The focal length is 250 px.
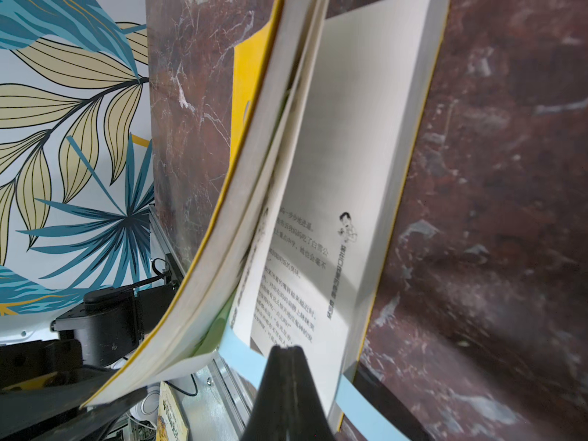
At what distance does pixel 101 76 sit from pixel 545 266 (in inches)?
26.28

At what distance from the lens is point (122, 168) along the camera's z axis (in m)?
0.553

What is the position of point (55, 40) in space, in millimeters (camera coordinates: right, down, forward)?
(-424, -298, 418)

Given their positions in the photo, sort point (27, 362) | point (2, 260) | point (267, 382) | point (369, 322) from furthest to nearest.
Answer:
point (2, 260) → point (27, 362) → point (369, 322) → point (267, 382)

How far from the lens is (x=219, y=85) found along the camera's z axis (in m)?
0.235

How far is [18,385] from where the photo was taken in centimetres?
13.3

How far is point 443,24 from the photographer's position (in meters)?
0.089

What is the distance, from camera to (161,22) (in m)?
0.366

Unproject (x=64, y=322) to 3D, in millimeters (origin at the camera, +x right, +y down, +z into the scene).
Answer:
(-283, 117, 297)

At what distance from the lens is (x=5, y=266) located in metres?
0.490

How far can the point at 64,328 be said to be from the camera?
29.7cm

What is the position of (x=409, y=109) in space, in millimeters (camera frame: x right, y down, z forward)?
(45, -41, 99)

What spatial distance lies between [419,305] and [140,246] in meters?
0.709

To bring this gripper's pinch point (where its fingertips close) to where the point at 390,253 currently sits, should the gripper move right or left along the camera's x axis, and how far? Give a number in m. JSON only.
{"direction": "right", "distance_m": 0.047}

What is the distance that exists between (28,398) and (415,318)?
19.2 centimetres

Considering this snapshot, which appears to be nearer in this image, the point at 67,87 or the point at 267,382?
the point at 267,382

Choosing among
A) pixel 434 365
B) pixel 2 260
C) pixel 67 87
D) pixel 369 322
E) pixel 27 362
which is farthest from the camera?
pixel 2 260

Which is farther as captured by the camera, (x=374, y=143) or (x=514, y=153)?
(x=374, y=143)

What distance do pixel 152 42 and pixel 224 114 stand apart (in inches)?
13.17

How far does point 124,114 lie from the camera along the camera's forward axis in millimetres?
519

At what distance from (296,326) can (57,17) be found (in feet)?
2.046

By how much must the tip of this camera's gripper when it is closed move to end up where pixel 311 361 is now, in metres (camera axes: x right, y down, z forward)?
(0.013, 0.031, 0.057)

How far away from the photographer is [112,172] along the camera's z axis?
1.787 ft

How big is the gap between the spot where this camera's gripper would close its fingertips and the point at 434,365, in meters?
0.063

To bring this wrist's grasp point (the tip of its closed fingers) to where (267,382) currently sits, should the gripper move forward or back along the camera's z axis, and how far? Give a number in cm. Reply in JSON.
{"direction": "back", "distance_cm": 2.1}

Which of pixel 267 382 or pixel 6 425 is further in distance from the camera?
pixel 6 425

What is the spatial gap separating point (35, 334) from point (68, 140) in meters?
0.363
